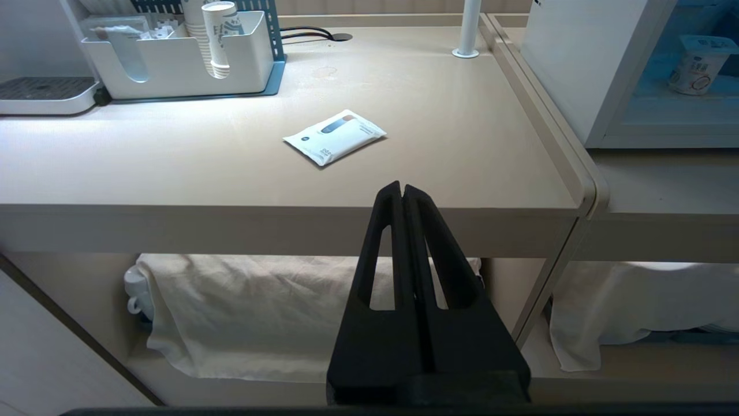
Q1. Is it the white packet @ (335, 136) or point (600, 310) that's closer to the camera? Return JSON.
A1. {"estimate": "white packet @ (335, 136)"}

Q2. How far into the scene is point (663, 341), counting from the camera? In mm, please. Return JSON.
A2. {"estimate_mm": 834}

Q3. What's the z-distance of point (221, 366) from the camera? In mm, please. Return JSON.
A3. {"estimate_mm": 823}

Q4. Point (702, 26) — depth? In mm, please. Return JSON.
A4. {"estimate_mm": 589}

